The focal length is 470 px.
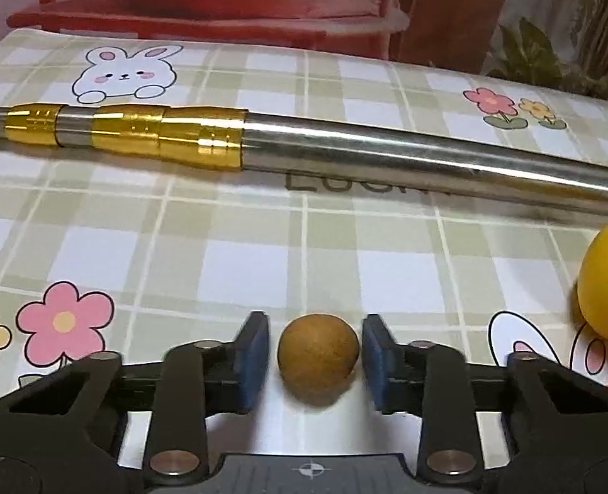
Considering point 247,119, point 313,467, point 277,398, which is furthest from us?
point 247,119

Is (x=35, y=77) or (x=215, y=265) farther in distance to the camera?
(x=35, y=77)

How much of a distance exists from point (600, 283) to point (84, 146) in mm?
251

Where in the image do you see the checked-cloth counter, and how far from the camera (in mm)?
(133, 253), 187 mm

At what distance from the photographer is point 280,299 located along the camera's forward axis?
0.181m

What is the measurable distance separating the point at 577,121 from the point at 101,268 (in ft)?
1.097

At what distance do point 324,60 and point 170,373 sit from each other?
0.281 metres

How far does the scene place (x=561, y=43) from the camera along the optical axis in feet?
1.602

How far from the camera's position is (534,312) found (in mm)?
187

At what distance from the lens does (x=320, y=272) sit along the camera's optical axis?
19.1 cm

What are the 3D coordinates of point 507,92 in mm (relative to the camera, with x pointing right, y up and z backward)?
(154, 115, -317)

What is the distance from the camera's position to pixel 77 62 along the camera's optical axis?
28.4cm

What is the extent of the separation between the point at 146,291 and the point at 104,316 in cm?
2.0

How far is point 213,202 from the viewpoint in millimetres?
210

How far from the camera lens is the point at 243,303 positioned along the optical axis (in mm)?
179

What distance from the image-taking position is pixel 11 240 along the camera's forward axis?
18.2 cm

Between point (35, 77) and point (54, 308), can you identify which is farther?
point (35, 77)

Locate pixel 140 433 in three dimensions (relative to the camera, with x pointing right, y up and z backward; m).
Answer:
(-0.052, -0.060, -0.134)
